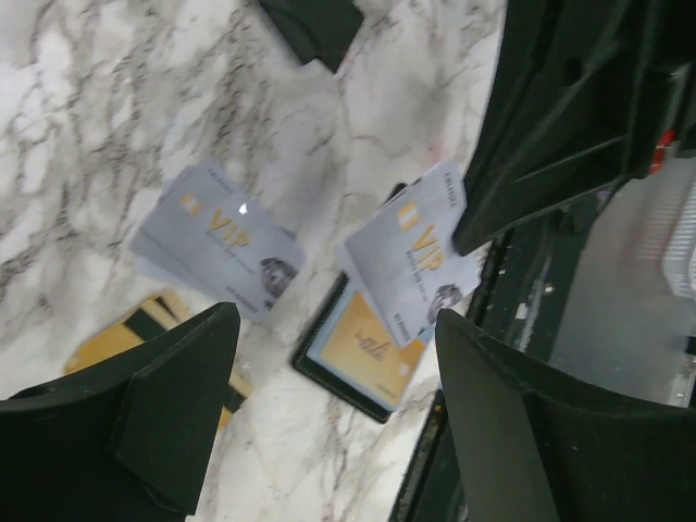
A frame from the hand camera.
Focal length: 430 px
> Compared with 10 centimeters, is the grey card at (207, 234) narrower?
Yes.
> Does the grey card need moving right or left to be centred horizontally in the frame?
Right.
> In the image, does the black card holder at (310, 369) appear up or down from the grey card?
Down.
